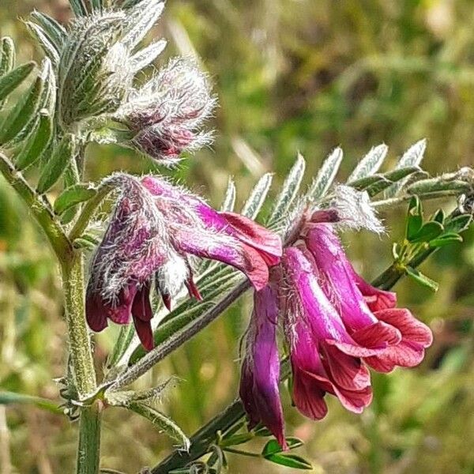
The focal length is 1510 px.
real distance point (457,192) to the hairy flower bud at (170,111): 3.0 cm
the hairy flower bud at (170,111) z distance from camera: 13.7 cm
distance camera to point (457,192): 14.5 cm
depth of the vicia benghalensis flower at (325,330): 13.7 cm
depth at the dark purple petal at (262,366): 13.7 cm
